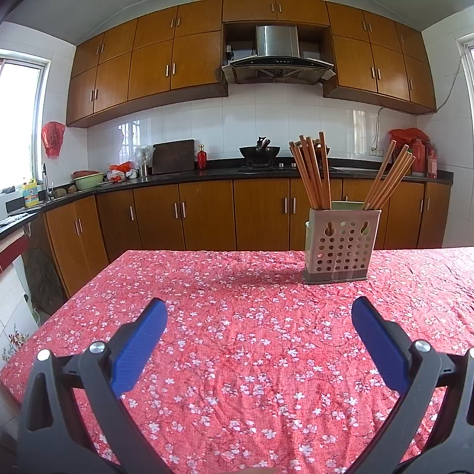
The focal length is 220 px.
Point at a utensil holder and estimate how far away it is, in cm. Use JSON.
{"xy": [341, 234], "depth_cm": 37.3}
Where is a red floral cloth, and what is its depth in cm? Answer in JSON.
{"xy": [260, 370], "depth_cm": 22.7}
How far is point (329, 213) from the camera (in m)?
0.355
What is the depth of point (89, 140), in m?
1.781
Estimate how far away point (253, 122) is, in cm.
182.9
